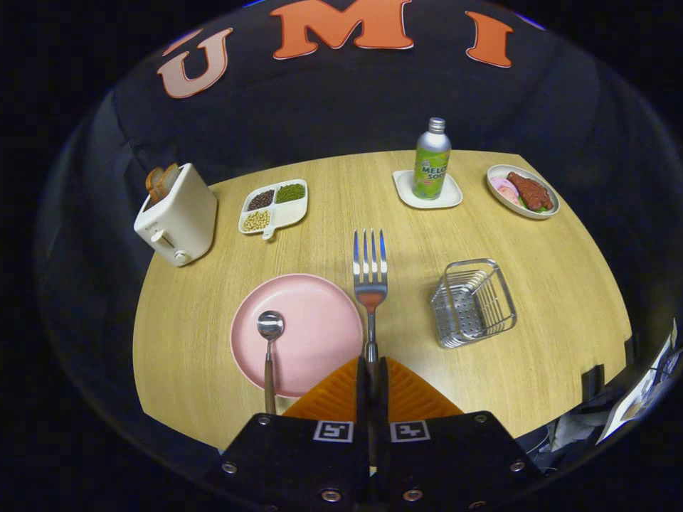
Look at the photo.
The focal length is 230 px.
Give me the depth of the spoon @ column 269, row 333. 0.317 m
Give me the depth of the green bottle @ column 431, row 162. 0.348 m
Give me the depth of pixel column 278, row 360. 0.297 m
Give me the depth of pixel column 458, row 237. 0.371 m
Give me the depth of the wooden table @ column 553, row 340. 0.221 m
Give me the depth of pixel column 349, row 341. 0.295 m
